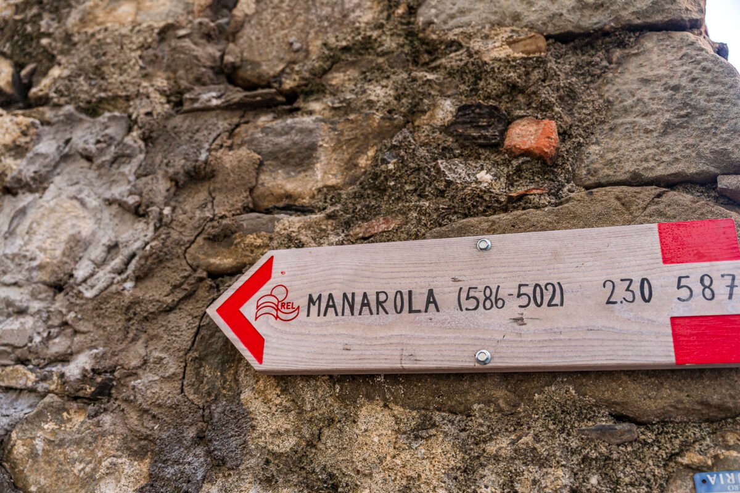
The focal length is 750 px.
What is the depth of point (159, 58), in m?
0.903
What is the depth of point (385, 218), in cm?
75.1
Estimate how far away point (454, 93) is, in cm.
78.9
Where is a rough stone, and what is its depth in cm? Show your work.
Location: (311, 154)
Endpoints: (259, 171), (397, 129)
Size in pixels = √((397 - 259)² + (171 - 129)²) = 144 px
Physical size ≈ 15.4 cm
Distance from the camera = focal length · physical size / size in pixels = 750 · 15.4 / 144 = 80.2 cm
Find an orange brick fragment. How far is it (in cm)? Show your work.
Location: (533, 139)
Endpoints: (506, 136), (559, 142)
Size in pixels = √((559 - 506)² + (142 - 136)²) = 53 px
Physical size ≈ 5.3 cm
Distance from the camera = focal length · physical size / size in pixels = 750 · 5.3 / 53 = 75.0 cm
